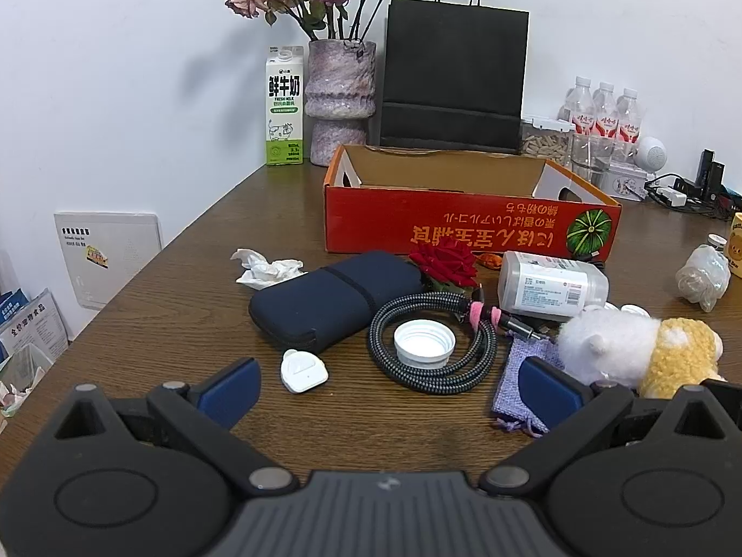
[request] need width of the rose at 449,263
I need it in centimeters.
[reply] 5 cm
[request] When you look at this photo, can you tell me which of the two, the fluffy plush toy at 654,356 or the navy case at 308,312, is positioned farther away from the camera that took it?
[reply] the navy case
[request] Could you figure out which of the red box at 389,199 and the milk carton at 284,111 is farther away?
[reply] the milk carton
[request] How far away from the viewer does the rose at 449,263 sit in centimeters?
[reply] 33 cm
